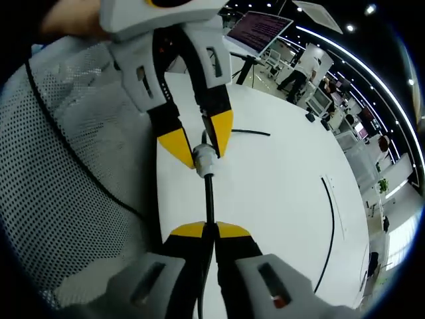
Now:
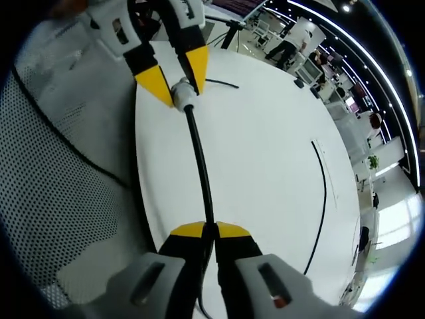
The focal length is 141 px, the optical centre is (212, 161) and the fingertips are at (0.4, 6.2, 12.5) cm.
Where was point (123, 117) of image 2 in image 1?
[143, 155]
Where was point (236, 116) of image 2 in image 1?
[252, 161]
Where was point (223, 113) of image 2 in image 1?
[241, 159]
